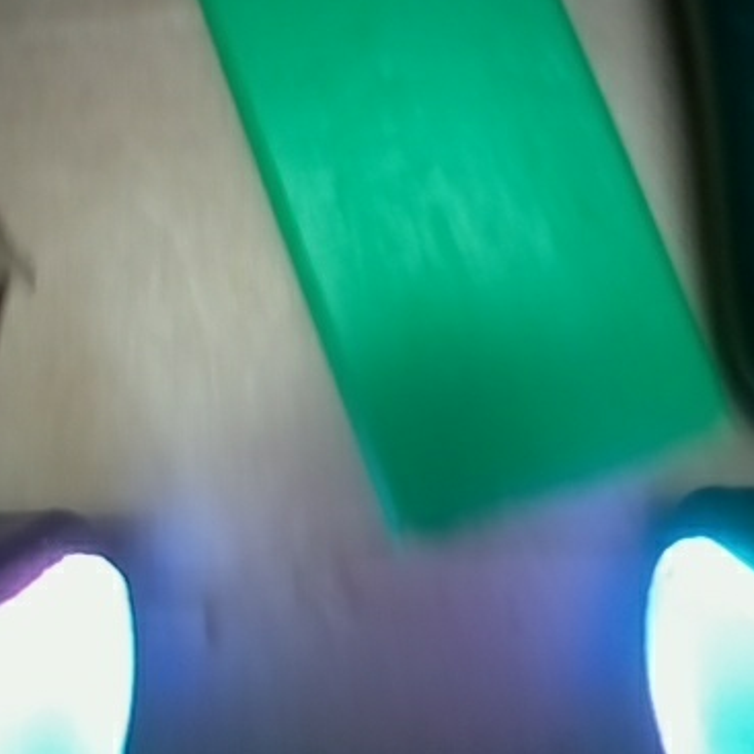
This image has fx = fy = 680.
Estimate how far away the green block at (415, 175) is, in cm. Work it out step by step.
True span ≈ 3.0 cm
Edge pixels: (280, 226), (603, 105)
Apparent span = sqrt((603 - 280)^2 + (226 - 105)^2) = 345 px
Depth = focal length * true span / apparent span = 680 * 3.0 / 345 = 5.9 cm
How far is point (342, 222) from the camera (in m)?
0.058
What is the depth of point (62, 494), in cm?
6.9
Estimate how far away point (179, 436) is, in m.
0.069
